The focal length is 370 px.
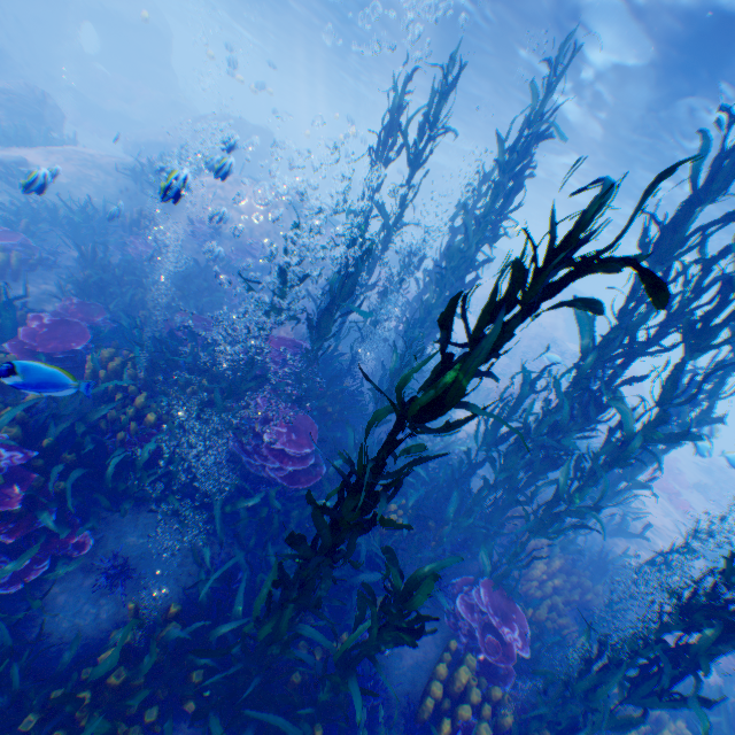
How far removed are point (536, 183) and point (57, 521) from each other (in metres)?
38.6

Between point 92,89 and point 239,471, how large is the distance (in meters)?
36.9

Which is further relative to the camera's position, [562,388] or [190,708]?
[562,388]

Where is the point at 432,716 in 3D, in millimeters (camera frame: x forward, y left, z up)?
(4980, -879, -4724)

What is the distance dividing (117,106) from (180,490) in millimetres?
36371

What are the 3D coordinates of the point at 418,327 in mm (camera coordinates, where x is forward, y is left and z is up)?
(9211, -1281, 993)

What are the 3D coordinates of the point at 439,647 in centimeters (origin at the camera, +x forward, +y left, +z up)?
(580, -113, -441)

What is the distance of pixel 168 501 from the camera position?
5.37 m

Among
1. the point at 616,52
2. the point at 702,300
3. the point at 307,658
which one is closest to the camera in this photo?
the point at 307,658

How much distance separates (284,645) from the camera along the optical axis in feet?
11.6

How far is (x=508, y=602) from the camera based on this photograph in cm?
617

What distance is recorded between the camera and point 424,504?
789 cm

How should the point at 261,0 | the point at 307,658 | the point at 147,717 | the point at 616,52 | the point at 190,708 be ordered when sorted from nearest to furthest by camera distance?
1. the point at 147,717
2. the point at 190,708
3. the point at 307,658
4. the point at 616,52
5. the point at 261,0

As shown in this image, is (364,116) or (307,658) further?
(364,116)

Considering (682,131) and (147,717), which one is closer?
(147,717)

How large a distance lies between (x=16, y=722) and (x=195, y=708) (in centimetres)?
167

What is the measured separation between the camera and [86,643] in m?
4.22

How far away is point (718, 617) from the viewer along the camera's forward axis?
3.27m

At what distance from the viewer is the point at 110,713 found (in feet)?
13.0

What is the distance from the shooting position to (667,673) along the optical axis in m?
3.65

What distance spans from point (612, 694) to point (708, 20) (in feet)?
49.6

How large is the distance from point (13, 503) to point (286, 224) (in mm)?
14292

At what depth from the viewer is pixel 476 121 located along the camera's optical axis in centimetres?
2541
